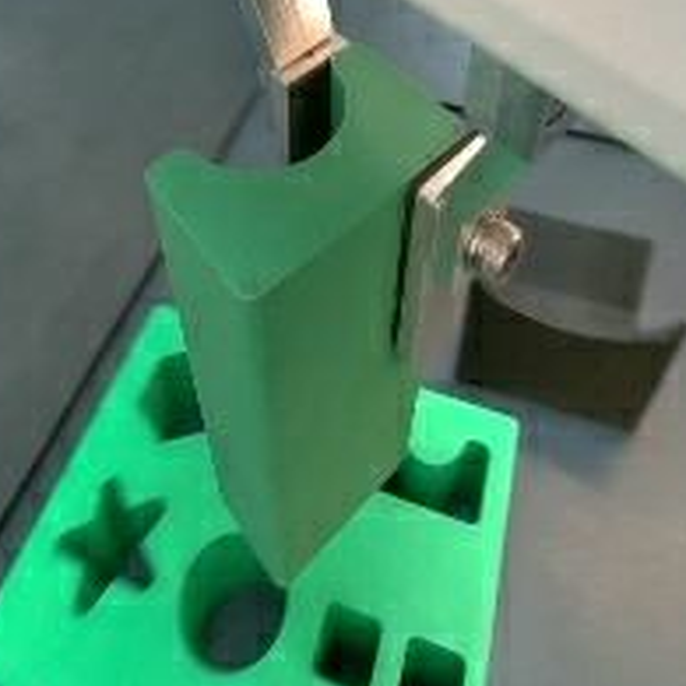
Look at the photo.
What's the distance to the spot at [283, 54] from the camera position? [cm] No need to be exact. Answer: 14 centimeters
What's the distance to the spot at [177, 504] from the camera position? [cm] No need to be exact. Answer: 28 centimeters
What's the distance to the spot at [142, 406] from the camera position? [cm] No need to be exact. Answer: 32 centimeters
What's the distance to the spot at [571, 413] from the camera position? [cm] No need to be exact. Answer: 37 centimeters
